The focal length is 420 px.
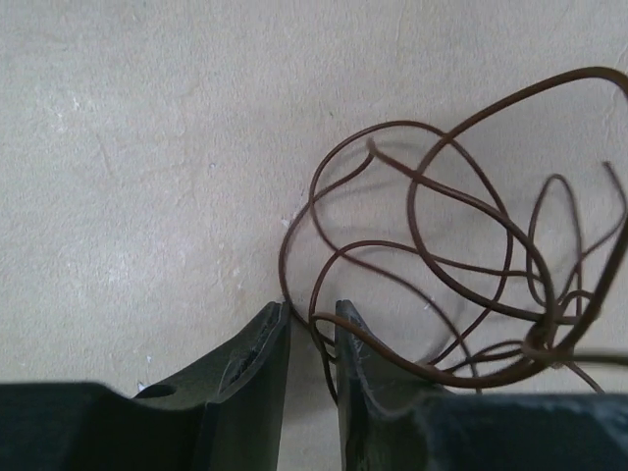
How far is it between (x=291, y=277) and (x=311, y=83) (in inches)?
2.75

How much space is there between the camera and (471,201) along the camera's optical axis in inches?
6.20

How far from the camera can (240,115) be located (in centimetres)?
15.0

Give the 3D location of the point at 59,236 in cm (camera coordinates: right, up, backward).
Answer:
(-8.7, -0.1, -14.7)

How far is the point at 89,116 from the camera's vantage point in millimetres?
146

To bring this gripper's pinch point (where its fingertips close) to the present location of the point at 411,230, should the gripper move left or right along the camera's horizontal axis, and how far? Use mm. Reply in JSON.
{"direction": "right", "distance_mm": 37}

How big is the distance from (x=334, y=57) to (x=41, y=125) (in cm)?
10.3

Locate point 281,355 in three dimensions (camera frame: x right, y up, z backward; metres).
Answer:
(-0.009, -0.034, -0.120)

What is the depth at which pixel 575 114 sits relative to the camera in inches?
6.28

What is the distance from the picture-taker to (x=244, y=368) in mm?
86

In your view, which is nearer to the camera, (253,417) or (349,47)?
(253,417)

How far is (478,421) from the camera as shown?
3.1 cm

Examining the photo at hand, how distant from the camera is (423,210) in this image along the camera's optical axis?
0.512 feet

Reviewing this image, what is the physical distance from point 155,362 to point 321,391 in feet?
0.197

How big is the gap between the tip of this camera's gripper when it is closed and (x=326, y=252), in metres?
0.022

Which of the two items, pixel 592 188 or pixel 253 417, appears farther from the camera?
pixel 592 188

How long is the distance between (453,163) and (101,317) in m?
0.138

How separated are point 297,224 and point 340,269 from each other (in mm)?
23

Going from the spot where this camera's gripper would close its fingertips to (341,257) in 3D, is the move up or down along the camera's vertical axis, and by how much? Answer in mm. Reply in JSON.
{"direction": "up", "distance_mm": 18}

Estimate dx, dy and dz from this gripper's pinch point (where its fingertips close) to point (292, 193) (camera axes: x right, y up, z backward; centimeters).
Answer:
(-0.6, 4.1, -0.4)

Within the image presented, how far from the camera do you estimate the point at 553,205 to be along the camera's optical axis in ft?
0.525

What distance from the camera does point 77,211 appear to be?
147mm

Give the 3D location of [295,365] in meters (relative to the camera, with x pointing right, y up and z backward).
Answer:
(-0.006, -0.047, -0.154)

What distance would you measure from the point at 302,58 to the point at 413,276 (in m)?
0.089
